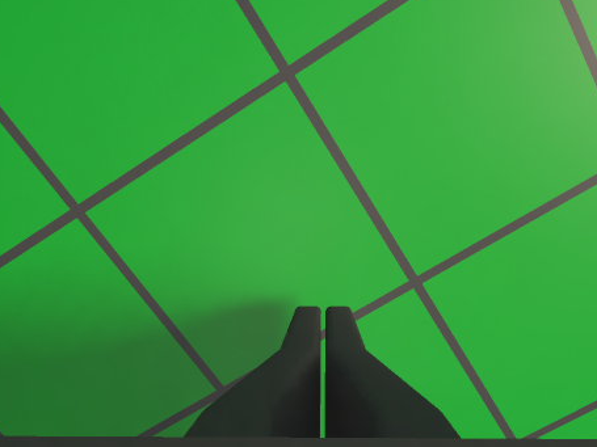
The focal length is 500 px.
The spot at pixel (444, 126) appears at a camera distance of 10.7 centimetres.
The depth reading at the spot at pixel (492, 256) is 11.5 centimetres.
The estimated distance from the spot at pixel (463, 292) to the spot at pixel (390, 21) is 6.3 centimetres.
